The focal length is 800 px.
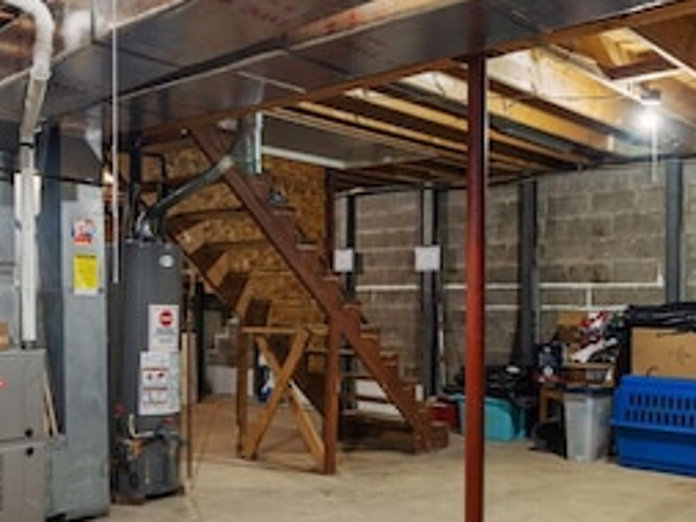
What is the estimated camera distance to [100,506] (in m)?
4.25

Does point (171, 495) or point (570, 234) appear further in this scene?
point (570, 234)

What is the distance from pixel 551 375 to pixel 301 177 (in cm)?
305

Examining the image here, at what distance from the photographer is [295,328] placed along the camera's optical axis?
226 inches

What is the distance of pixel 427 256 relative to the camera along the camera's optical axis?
807 centimetres

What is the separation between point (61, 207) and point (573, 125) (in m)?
3.56

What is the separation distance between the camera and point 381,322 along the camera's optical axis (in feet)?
28.3

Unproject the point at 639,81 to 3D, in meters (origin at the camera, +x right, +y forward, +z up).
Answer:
(1.71, 4.85, 1.05)

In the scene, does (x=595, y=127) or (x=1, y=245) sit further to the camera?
(x=595, y=127)

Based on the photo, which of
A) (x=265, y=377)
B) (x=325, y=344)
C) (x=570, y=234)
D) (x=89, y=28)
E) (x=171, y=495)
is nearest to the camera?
(x=89, y=28)

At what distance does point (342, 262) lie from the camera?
8.73 m

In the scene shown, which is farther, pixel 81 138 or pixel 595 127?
pixel 595 127

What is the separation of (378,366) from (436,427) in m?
0.88

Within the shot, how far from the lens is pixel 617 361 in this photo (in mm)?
5994

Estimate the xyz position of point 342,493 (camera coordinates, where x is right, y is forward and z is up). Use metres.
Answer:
(-0.04, 4.83, -1.43)

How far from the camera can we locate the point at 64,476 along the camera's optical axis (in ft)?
13.5

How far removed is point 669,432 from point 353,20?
12.9 ft

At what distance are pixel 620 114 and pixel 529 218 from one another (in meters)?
1.89

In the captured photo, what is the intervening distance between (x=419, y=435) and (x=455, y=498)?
4.87 ft

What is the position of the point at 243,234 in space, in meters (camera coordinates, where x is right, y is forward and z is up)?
(-0.73, 5.61, 0.17)

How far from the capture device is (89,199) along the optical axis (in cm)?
440

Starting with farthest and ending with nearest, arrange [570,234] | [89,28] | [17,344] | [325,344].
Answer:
[570,234], [325,344], [17,344], [89,28]

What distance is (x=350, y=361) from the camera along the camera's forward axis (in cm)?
779
